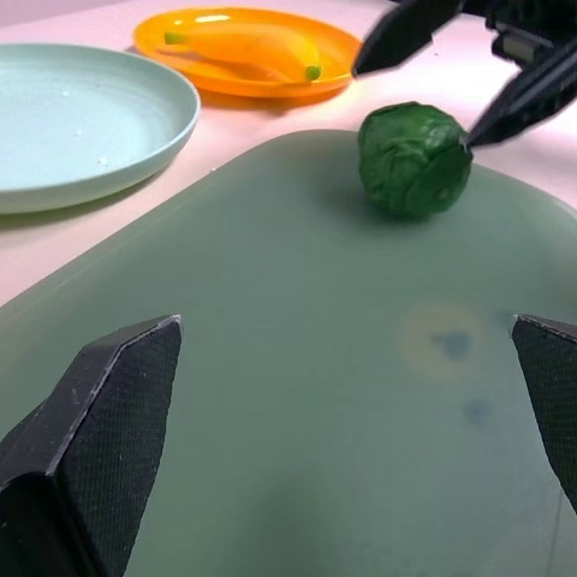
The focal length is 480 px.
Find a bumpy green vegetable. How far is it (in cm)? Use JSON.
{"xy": [415, 159], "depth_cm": 22.0}
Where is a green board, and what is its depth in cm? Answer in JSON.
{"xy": [369, 438], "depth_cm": 15.4}
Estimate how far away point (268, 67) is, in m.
0.404
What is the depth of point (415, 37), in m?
0.244
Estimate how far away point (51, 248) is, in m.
0.215
